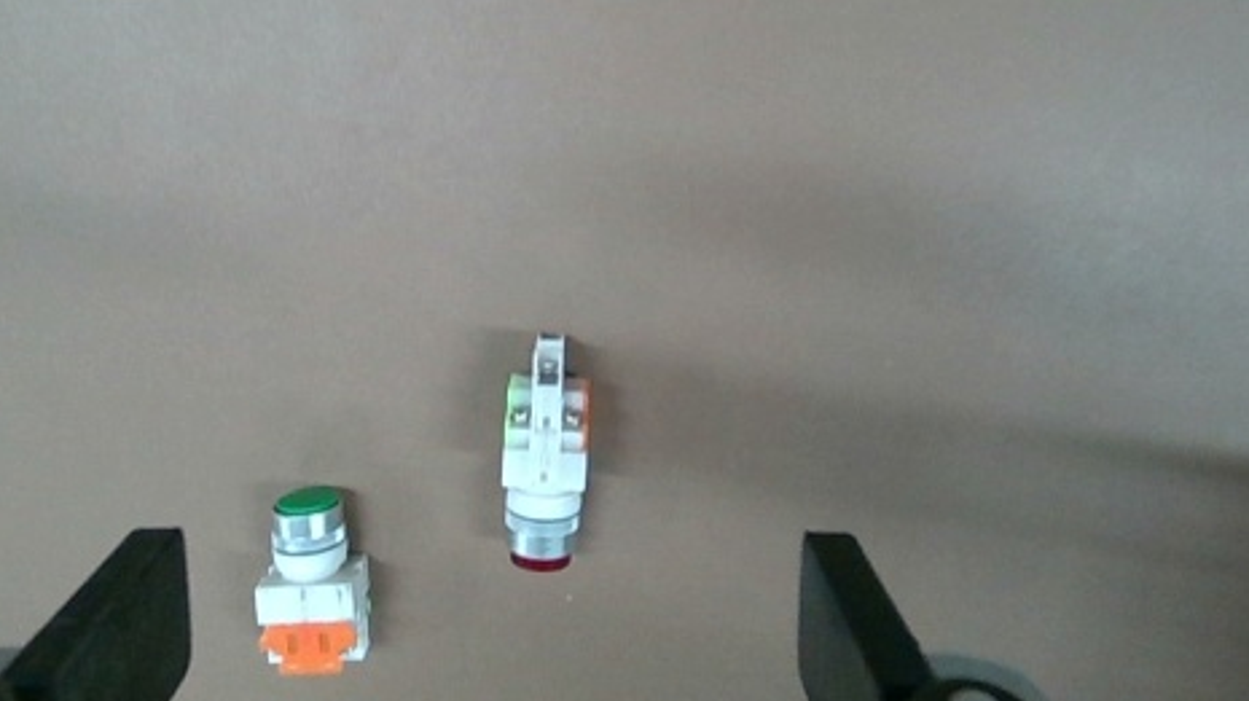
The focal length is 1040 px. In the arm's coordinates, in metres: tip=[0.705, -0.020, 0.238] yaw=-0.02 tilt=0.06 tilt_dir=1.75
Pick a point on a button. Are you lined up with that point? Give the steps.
Button: pixel (543, 452)
Spot straight below the gripper: (540, 351)
Gap right in the image ≈ 0.001 m
Gap up in the image ≈ -0.035 m
Image right, in the arm's axes = (cos(yaw), sin(yaw)) = (cos(-0.02), sin(-0.02)) = (1.000, -0.020)
Image up, in the arm's axes = (-sin(yaw), cos(yaw)) = (0.020, 1.000)
Move = gap right * image right + gap up * image up = 0.001 * (1.000, -0.020) + (-0.035) * (0.020, 1.000) = (0.000, -0.035) m
Goal = tip + move = (0.705, -0.020) + (0.000, -0.035) = (0.705, -0.055) m
Length of the move = sqrt(0.000^2 + (-0.035)^2) = 0.035 m
Lined up (within 0.02 m)? 0.035 >= 0.02, so no
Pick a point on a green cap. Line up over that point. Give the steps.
Green cap: pixel (312, 592)
Spot straight below the gripper: (540, 351)
Gap right in the image ≈ -0.086 m
Gap up in the image ≈ -0.090 m
Image right, in the arm's axes = (cos(yaw), sin(yaw)) = (cos(-0.02), sin(-0.02)) = (1.000, -0.020)
Image up, in the arm's axes = (-sin(yaw), cos(yaw)) = (0.020, 1.000)
Move = gap right * image right + gap up * image up = -0.086 * (1.000, -0.020) + (-0.090) * (0.020, 1.000) = (-0.088, -0.088) m
Goal = tip + move = (0.705, -0.020) + (-0.088, -0.088) = (0.617, -0.108) m
Length of the move = sqrt((-0.088)^2 + (-0.088)^2) = 0.124 m
Already lined up (within 0.02 m)? 0.124 >= 0.02, so no
